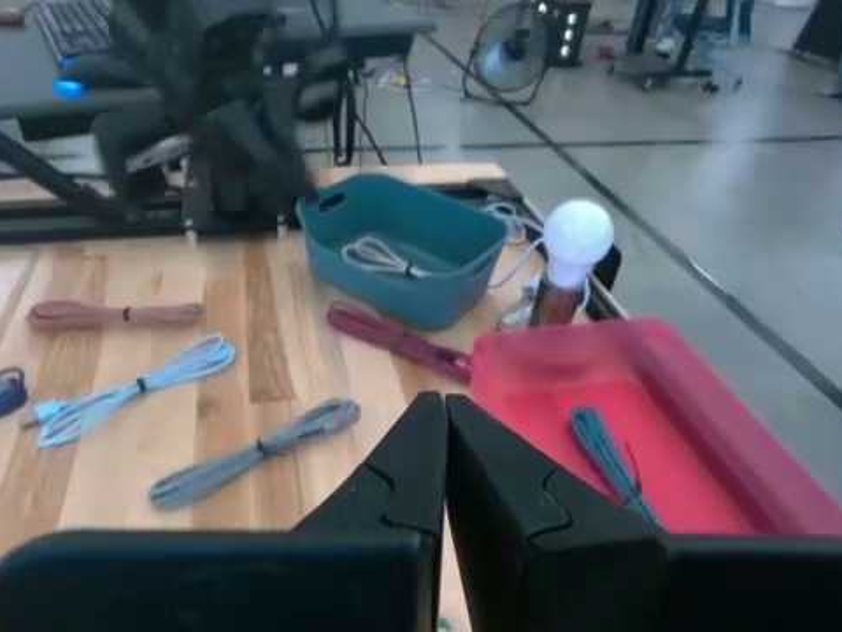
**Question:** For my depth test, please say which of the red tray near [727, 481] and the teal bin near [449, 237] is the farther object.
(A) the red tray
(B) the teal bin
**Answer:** (B)

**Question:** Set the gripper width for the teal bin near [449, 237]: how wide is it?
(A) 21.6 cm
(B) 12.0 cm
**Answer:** (A)

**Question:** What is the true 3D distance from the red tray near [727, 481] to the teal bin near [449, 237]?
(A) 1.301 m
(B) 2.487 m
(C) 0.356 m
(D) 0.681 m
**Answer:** (C)

